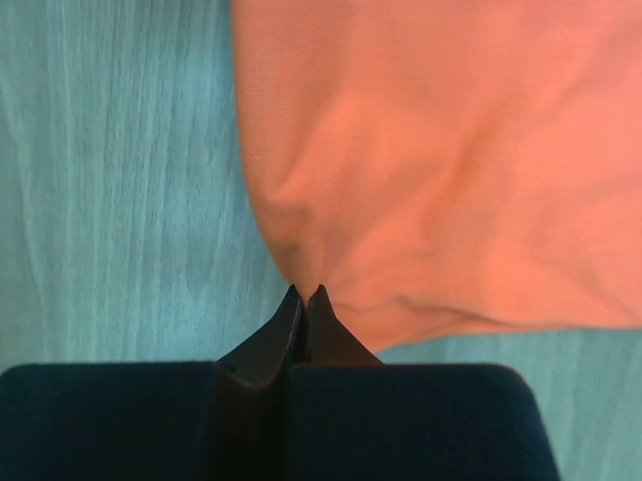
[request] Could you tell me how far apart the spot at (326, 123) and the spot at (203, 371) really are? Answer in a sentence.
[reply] Measured point to point, the spot at (326, 123) and the spot at (203, 371) are 14.5 cm apart.
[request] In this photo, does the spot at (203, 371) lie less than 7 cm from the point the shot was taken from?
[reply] yes
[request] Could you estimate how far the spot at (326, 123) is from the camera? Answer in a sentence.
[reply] The depth of the spot at (326, 123) is 16.6 cm.
